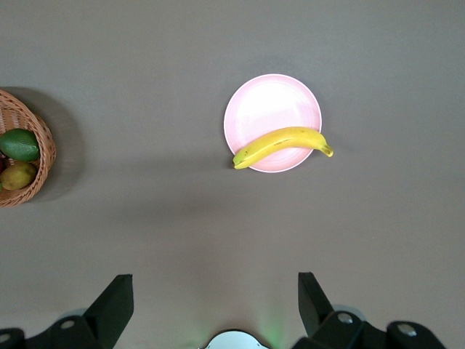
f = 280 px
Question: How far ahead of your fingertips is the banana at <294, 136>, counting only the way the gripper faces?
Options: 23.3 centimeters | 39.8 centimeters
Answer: 39.8 centimeters

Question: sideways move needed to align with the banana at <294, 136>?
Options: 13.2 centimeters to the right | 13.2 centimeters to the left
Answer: 13.2 centimeters to the right

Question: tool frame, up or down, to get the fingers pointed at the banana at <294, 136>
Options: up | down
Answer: up

